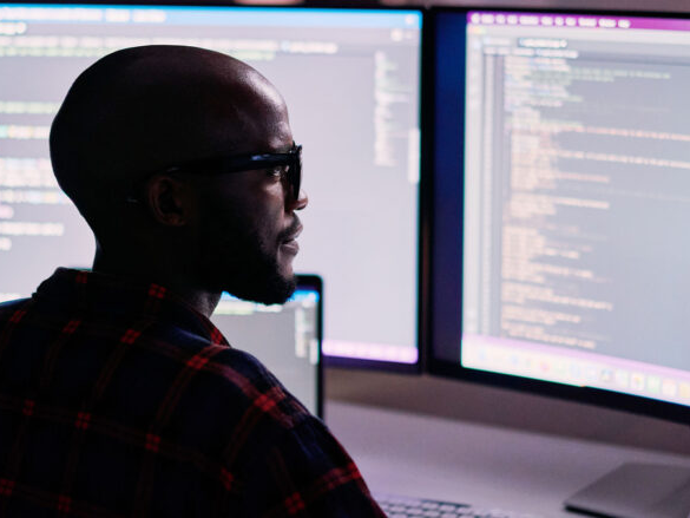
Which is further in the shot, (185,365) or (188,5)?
(188,5)

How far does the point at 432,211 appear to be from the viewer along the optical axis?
123cm

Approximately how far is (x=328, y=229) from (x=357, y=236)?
0.11ft

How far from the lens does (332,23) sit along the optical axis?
49.4 inches

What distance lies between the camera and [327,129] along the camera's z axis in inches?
50.5

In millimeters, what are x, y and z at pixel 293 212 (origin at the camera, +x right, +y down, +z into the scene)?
(-38, -33, 859)

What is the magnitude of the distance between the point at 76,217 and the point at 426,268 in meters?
0.40

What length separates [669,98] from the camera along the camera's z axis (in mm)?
1052

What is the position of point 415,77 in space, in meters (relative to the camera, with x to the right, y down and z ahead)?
(0.07, -0.19, 1.24)

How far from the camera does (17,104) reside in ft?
4.31

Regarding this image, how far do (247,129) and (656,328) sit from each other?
495 mm

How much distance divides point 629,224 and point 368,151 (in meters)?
0.31

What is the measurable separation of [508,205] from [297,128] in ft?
0.85

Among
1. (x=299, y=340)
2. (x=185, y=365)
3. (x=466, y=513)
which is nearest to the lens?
(x=185, y=365)

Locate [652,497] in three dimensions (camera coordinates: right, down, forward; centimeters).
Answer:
(29, 23, 113)

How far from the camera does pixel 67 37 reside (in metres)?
1.30

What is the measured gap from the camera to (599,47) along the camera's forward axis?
1.09 m

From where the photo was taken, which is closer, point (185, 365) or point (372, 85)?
point (185, 365)

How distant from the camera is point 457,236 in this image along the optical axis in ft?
3.98

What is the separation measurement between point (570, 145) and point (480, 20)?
155 mm

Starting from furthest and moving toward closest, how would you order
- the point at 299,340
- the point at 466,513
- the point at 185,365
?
the point at 299,340, the point at 466,513, the point at 185,365

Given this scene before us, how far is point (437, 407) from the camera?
148 cm

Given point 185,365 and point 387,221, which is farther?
point 387,221
